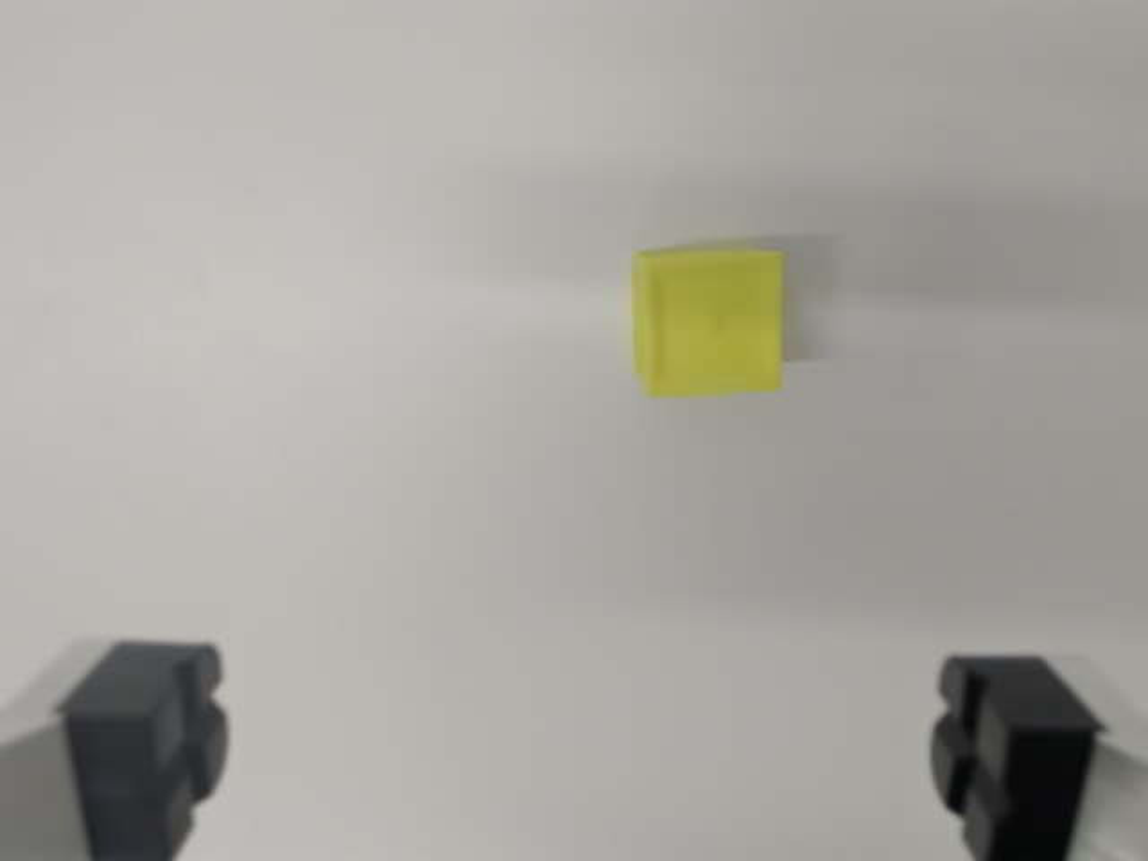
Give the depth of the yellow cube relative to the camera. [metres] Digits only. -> 0.358
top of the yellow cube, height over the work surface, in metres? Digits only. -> 0.054
